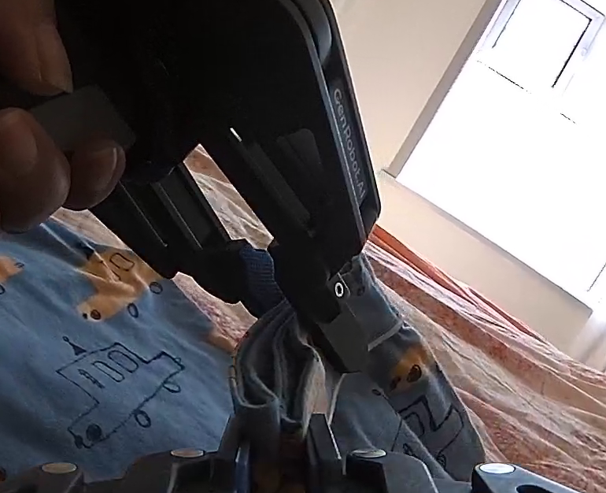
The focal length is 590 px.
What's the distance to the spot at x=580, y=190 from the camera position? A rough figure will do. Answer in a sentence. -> In camera coordinates, the spot at x=580, y=190 has a depth of 3.3m.
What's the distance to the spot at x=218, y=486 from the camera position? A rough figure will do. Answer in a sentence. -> In camera coordinates, the spot at x=218, y=486 has a depth of 0.1m.
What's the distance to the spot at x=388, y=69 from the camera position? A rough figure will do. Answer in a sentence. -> In camera coordinates, the spot at x=388, y=69 has a depth of 2.8m.
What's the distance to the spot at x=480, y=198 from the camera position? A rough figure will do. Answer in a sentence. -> In camera coordinates, the spot at x=480, y=198 has a depth of 3.4m.
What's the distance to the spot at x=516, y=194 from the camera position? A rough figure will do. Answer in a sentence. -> In camera coordinates, the spot at x=516, y=194 has a depth of 3.3m.
